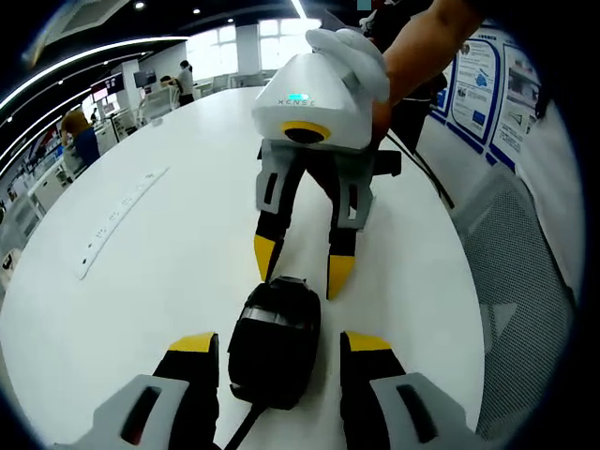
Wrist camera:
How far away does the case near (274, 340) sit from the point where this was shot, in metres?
0.086 m

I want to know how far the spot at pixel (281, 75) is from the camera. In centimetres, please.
8.3 cm

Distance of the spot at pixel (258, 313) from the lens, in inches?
3.7 in

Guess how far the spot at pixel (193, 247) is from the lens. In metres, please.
0.225 m

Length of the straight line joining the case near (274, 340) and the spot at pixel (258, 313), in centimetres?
1.6 cm

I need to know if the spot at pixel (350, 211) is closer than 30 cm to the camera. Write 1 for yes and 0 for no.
1

